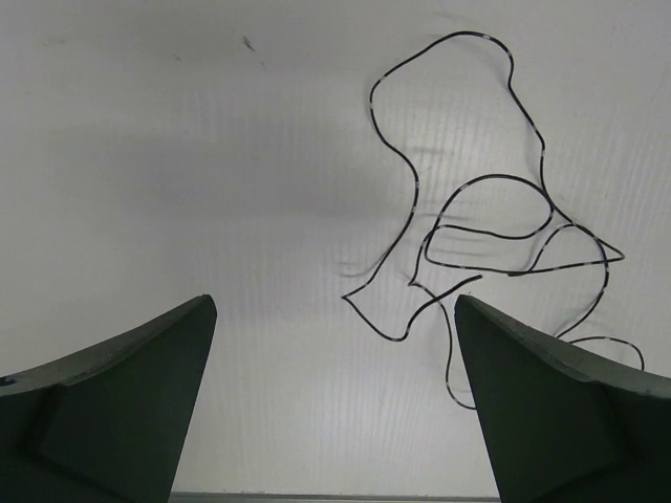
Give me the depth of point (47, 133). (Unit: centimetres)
19.7 centimetres
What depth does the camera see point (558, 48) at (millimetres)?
183 millimetres
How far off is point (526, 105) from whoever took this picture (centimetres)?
19.2 centimetres
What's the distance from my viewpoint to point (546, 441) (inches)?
3.3 inches
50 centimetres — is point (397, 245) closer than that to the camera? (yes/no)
yes
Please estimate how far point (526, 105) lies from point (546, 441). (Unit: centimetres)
16.6 centimetres
